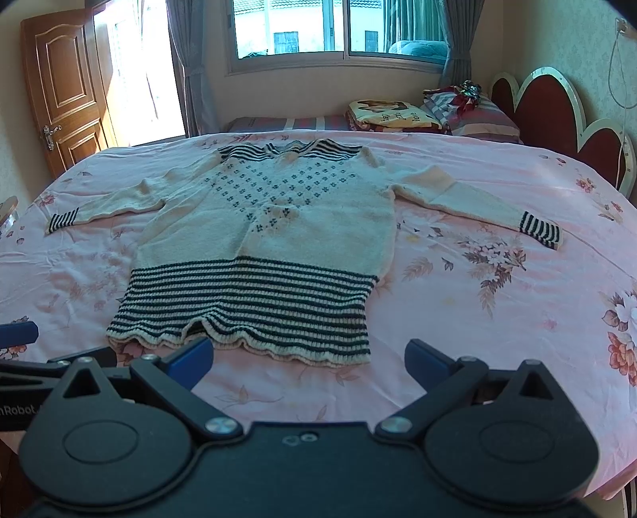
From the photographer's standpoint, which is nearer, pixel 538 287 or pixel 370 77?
pixel 538 287

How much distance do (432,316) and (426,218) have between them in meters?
0.189

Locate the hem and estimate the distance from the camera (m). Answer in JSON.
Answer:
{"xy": [239, 319], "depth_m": 0.290}

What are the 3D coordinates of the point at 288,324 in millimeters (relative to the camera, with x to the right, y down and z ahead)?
(-23, 51, 284)

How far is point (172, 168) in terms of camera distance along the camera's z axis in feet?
1.908

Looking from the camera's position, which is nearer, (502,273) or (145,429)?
(145,429)

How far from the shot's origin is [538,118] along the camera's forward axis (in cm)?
120.3

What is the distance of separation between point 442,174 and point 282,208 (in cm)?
31.9

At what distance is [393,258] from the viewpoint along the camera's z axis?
360 millimetres

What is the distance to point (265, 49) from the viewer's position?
1726mm

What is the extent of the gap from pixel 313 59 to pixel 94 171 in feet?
5.642

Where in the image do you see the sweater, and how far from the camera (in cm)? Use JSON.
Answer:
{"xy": [270, 222], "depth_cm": 41.4}

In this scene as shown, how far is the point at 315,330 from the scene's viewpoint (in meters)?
0.275

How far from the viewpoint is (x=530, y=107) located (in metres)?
1.239

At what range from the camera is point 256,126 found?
5.777ft

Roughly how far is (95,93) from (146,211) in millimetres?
2261

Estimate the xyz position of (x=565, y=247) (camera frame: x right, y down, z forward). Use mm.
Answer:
(429, -42, 364)

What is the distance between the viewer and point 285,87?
179.7cm

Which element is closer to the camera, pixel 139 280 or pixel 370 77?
pixel 139 280
